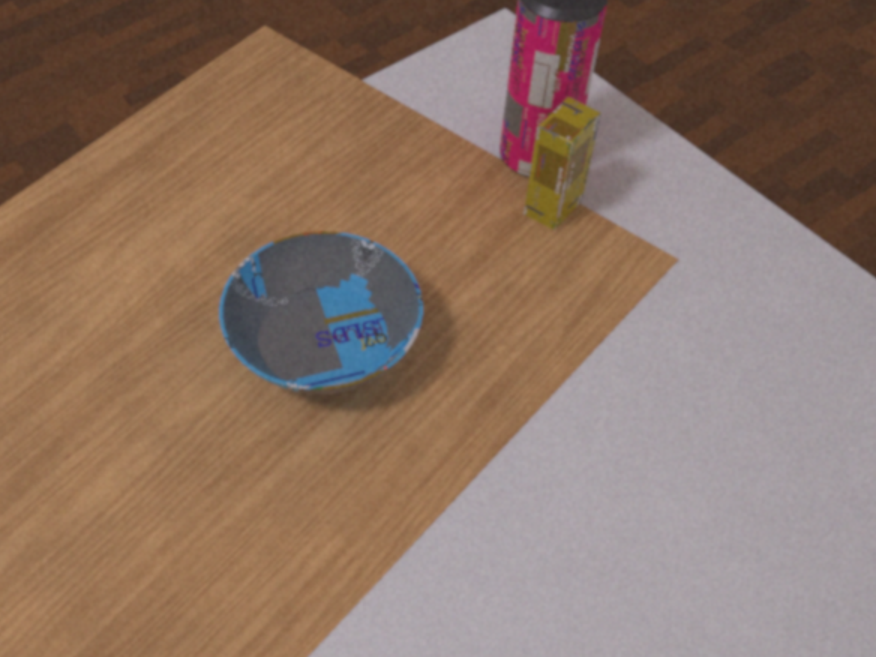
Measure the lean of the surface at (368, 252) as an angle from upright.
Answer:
Roughly 25°.
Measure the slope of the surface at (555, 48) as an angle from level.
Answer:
Roughly 90°.
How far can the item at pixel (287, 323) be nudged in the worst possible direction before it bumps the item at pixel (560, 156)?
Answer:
Roughly 4.4 inches.
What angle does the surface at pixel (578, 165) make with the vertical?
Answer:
Roughly 0°.
